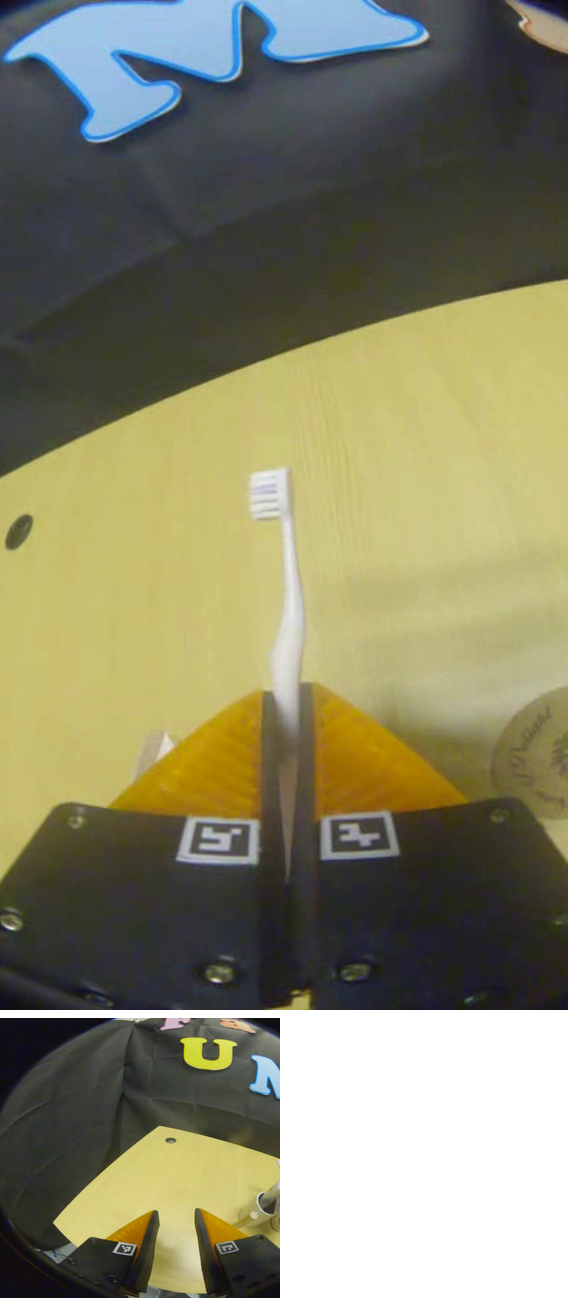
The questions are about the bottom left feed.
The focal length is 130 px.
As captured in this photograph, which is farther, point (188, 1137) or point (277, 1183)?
point (188, 1137)

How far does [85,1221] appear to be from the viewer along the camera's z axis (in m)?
0.313

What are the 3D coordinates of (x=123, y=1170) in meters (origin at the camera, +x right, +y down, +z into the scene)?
(-0.067, 0.056, 0.475)

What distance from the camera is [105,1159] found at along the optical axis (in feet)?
3.177

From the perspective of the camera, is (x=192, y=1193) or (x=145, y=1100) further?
(x=145, y=1100)

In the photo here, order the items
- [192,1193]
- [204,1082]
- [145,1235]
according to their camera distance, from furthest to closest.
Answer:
[204,1082]
[192,1193]
[145,1235]

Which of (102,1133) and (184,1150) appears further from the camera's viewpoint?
(102,1133)

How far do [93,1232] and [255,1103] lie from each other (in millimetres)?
977

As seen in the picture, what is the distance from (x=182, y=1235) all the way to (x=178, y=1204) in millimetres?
113

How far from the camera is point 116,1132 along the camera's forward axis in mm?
947

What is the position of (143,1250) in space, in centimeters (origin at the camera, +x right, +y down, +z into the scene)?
(-0.5, 7.8, 6.9)

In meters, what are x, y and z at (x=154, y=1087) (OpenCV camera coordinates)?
(0.057, -0.537, 0.699)

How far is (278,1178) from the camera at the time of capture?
291 mm

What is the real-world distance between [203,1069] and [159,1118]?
0.489 metres

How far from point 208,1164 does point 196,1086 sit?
53.9cm

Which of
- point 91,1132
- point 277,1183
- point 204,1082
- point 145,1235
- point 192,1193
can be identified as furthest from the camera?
point 91,1132

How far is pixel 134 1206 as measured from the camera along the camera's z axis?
0.349 m

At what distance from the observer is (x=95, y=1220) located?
31.6 cm

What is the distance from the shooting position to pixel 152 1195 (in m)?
0.374

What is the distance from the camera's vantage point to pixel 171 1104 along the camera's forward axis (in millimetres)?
717

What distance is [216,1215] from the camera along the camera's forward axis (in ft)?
0.905

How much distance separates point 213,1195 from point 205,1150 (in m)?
0.276

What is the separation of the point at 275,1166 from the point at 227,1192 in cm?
42.9
